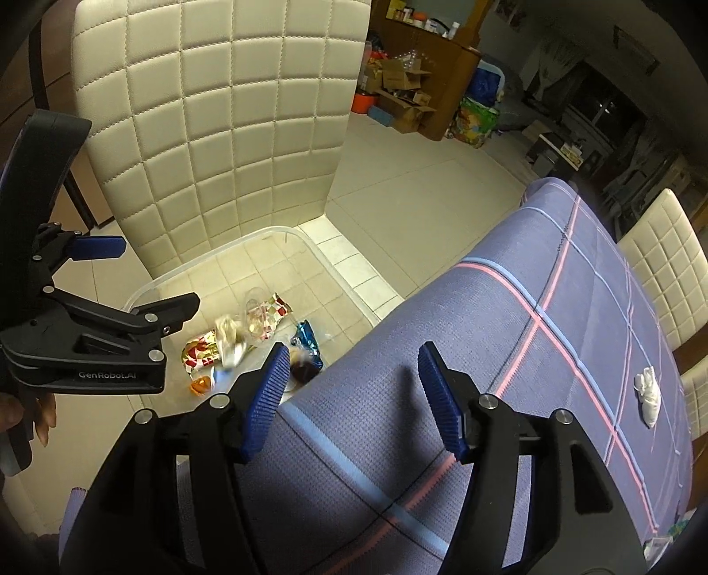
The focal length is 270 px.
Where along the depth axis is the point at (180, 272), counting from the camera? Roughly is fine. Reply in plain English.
Seen from the camera, the point at (180, 272) lies at a depth of 28 centimetres.
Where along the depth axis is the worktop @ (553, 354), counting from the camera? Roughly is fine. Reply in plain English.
Seen from the camera, the worktop @ (553, 354) lies at a depth of 16 centimetres.
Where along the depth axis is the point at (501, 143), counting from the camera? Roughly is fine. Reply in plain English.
Seen from the camera, the point at (501, 143) lies at a depth of 249 centimetres.
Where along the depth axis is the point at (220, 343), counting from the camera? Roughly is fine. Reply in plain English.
Seen from the camera, the point at (220, 343) lies at a depth of 35 centimetres.
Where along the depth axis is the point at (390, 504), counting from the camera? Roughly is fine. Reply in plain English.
Seen from the camera, the point at (390, 504) lies at a depth of 9 centimetres.
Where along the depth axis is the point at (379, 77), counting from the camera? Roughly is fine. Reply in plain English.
Seen from the camera, the point at (379, 77) lies at a depth of 163 centimetres.
